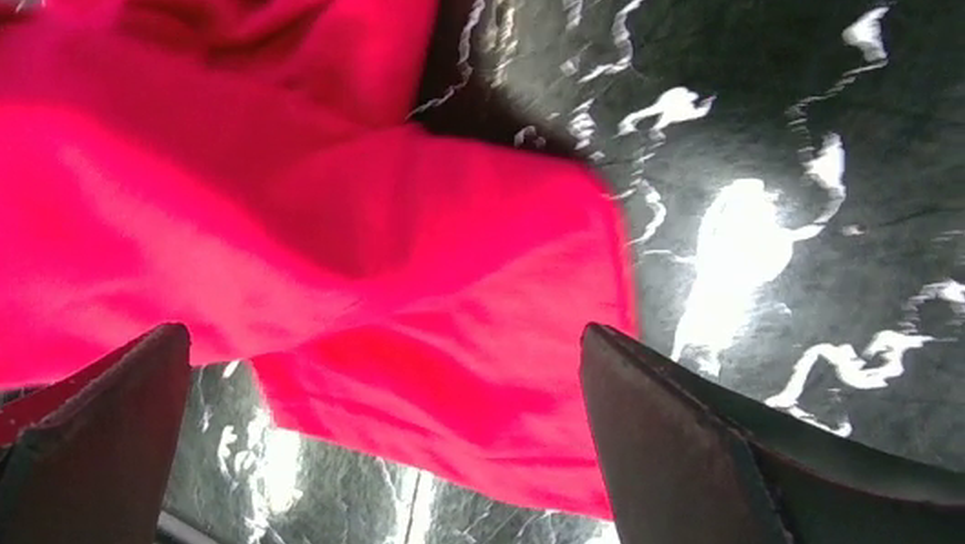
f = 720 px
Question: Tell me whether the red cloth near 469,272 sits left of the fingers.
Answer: No.

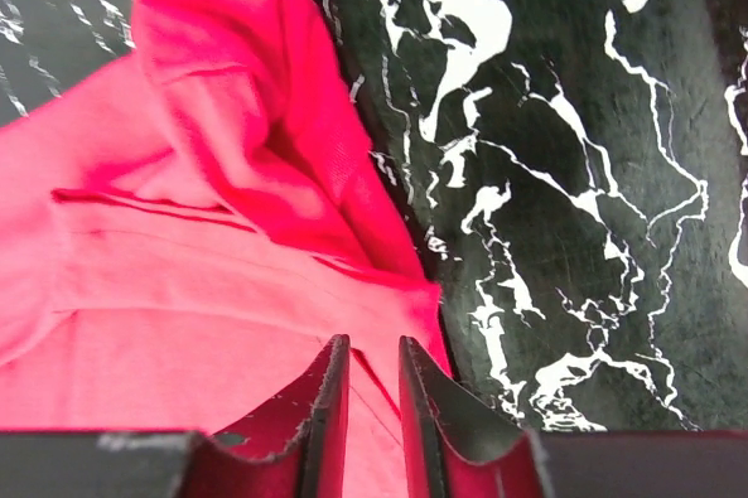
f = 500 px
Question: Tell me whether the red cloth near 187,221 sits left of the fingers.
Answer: Yes.

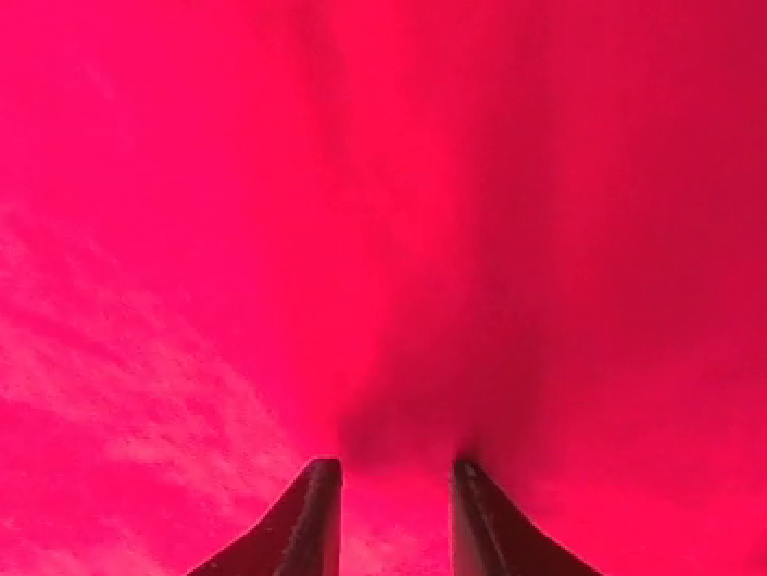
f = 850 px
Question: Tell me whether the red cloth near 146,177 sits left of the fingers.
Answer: Yes.

